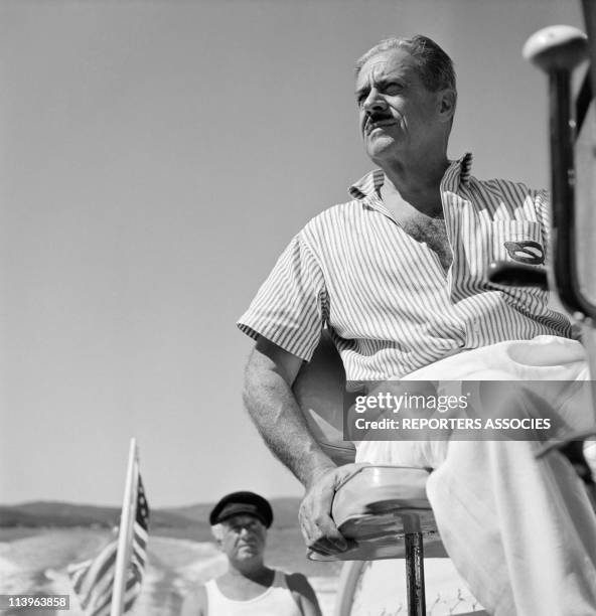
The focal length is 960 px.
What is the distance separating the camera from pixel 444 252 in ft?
4.04

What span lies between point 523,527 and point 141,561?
2155mm

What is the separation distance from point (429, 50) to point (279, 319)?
0.44 meters

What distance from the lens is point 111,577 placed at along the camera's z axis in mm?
2838

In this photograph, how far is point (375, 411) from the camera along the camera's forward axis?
3.68 feet

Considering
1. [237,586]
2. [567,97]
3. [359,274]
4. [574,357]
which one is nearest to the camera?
[567,97]

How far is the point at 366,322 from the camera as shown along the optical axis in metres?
1.19

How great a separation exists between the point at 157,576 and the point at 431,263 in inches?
131

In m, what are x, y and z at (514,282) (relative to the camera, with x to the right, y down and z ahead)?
(0.13, -0.02, 0.56)

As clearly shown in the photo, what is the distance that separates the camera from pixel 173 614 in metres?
4.05

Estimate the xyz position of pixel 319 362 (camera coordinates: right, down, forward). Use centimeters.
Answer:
(3, 7, 128)

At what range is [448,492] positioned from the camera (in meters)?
0.89

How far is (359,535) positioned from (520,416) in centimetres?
23

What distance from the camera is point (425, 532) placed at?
110 cm

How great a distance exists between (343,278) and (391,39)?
1.20ft

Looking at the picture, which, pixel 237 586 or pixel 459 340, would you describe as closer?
pixel 459 340

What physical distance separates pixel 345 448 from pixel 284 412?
89 millimetres

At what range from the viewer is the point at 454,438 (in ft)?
3.04

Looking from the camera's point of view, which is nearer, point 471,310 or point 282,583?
point 471,310

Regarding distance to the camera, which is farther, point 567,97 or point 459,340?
point 459,340

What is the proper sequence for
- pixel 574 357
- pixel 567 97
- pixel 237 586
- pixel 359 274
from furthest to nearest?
pixel 237 586, pixel 359 274, pixel 574 357, pixel 567 97

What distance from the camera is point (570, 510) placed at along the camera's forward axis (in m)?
0.87

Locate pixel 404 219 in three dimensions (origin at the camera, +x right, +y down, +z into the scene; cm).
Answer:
(14, -12, 129)
